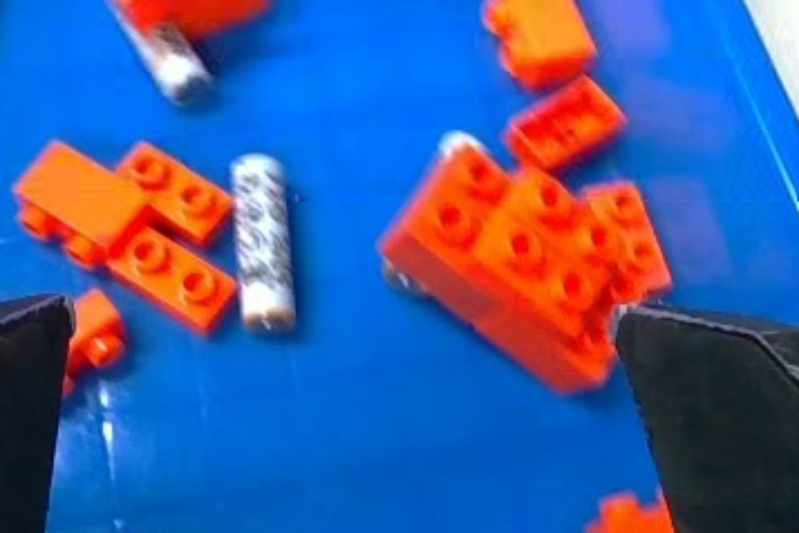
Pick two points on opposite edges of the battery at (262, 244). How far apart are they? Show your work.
Actual size ~ 4.9 cm
Edges: (256, 154), (269, 333)
Size in the image = sqrt((269 - 256)**2 + (333 - 154)**2) = 179 px
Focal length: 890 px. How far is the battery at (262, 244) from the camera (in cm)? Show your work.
Depth = focal length * actual size / size in the image = 890 * 4.9 / 179 = 24.4 cm
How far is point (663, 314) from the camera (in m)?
0.090
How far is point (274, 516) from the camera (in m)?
0.212
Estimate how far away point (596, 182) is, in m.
0.252
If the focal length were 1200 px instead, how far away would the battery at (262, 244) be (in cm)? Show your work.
Depth = focal length * actual size / size in the image = 1200 * 4.9 / 179 = 32.8 cm
